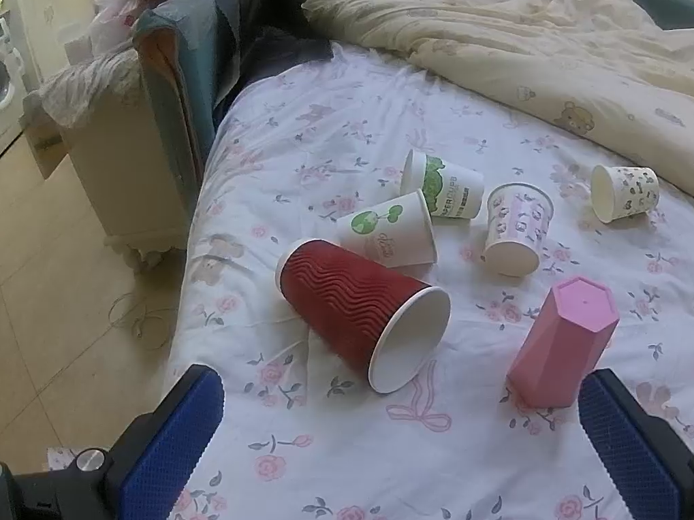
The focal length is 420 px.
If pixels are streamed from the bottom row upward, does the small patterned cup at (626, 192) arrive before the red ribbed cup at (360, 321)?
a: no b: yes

a

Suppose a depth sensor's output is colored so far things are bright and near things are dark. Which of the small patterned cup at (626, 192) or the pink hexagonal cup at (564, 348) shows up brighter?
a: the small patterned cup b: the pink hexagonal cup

a

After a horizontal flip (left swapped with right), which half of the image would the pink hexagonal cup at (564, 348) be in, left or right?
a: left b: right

a

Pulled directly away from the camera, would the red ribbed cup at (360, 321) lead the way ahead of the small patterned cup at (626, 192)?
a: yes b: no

b

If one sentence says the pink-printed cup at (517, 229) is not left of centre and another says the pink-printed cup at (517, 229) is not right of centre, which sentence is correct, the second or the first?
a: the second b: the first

b

